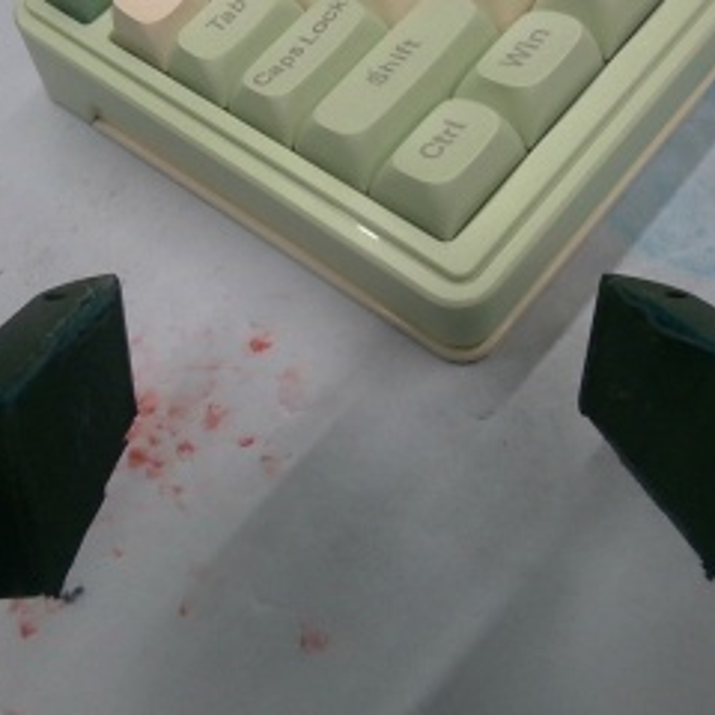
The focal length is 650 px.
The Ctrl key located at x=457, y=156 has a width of 2.2cm.
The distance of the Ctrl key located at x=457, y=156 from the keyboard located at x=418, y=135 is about 0.9cm.
